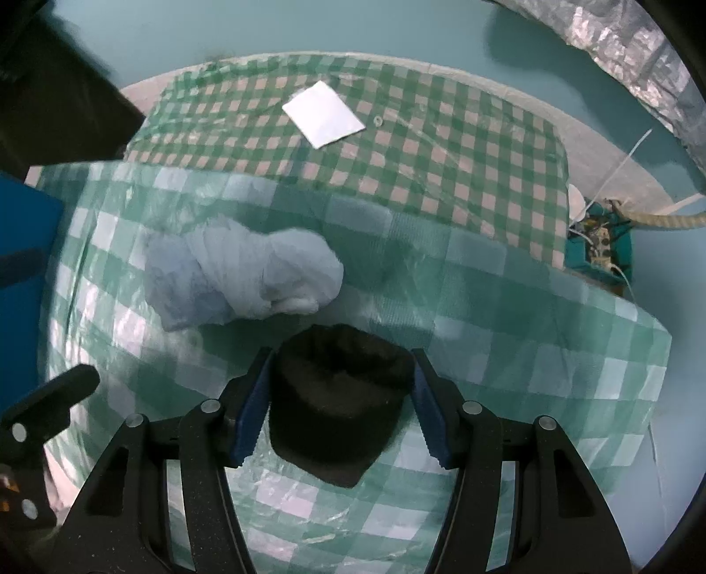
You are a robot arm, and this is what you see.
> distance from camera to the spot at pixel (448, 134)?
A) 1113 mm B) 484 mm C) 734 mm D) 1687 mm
B)
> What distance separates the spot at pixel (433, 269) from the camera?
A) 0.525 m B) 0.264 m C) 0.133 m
C)
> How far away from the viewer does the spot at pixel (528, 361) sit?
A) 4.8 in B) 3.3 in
A)
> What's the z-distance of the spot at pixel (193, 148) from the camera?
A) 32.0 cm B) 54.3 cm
B)
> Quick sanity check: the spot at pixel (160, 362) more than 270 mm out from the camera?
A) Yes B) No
B)
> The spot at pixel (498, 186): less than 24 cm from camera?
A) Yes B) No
B)
